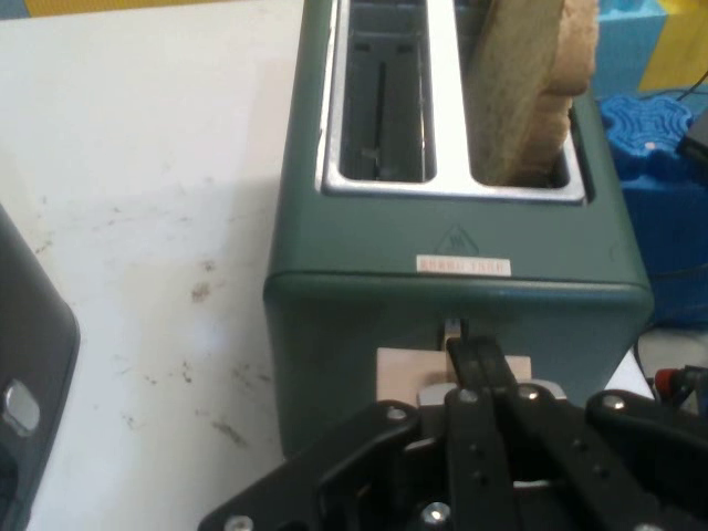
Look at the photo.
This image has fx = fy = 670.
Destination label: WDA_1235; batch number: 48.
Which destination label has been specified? The specified destination label is WDA_1235.
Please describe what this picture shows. The picture shows a dark green toaster with a slice of bread in its right slot, standing on a stained white surface with a black robotic gripper in front of it.
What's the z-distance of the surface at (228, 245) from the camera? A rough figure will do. ~0.43m
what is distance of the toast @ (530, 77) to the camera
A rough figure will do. ~0.24m
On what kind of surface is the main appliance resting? A white, stained tabletop.
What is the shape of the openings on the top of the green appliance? The openings are long rectangles with rounded corners.
